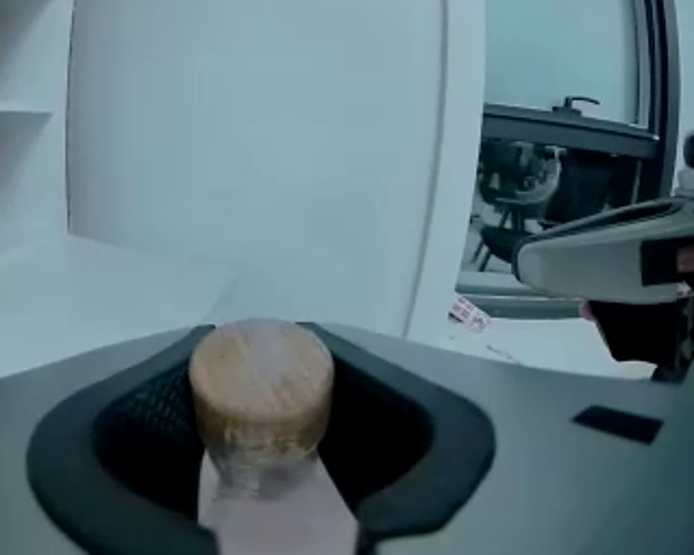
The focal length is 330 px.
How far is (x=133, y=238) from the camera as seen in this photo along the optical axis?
80.2cm

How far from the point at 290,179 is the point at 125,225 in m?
0.503

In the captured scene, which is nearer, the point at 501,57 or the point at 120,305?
the point at 120,305

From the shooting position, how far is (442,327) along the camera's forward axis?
92.5 centimetres

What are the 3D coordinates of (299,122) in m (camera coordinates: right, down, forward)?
(-0.099, -0.355, 0.704)

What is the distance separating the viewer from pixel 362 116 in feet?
2.323

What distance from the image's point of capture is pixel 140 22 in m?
0.553

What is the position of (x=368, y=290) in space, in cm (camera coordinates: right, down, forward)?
(5.6, 3.4, 88.9)

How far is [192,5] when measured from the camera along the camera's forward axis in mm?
554

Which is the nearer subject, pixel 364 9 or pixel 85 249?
pixel 85 249

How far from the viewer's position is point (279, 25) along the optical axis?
0.601 meters

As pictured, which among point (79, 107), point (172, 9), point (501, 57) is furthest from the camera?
point (501, 57)

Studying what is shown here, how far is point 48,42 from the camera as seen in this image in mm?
310

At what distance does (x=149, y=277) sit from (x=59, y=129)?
33.4 centimetres

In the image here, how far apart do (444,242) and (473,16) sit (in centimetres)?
53.4

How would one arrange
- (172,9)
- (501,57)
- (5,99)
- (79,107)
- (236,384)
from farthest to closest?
(501,57), (79,107), (172,9), (5,99), (236,384)

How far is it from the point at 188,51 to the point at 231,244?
52.2cm

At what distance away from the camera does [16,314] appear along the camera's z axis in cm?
26.6

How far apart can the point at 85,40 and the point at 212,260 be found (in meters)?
0.748

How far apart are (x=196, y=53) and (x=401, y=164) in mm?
576

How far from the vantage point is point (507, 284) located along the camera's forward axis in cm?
129.1

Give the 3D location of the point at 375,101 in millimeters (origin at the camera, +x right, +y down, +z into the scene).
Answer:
(83, -393, 695)

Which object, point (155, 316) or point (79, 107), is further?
point (79, 107)
